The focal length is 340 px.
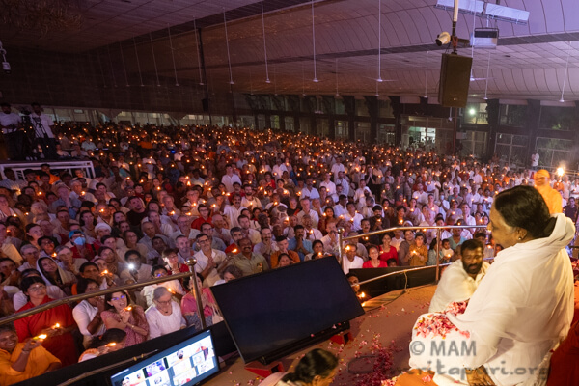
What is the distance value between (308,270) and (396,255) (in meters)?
3.23

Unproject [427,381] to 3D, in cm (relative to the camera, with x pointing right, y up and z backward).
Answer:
(85, -115, -207)

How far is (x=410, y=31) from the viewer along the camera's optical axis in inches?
325

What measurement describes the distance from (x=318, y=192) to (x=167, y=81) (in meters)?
19.4

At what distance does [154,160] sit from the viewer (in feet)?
31.9

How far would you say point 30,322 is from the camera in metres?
3.05

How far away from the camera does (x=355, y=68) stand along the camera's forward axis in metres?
13.6

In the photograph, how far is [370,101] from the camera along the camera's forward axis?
879 inches

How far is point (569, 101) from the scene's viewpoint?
44.6ft

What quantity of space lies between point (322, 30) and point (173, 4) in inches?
167

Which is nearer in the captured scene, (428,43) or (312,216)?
(312,216)

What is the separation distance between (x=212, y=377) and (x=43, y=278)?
2719 mm

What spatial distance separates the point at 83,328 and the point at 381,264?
375 centimetres

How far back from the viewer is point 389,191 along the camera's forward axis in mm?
9992

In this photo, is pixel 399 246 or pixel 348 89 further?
pixel 348 89

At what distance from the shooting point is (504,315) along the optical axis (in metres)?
1.14

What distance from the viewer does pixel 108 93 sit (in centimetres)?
1994

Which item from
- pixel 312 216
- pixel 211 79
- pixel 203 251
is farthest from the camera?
pixel 211 79

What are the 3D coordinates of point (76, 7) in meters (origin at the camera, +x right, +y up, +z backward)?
(-5.26, 4.60, -8.38)

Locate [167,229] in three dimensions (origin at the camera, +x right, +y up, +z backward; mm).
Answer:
(-2008, -595, -5574)

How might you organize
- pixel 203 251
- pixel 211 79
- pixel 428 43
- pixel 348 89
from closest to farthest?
1. pixel 203 251
2. pixel 428 43
3. pixel 348 89
4. pixel 211 79

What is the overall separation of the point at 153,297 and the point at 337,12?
767cm
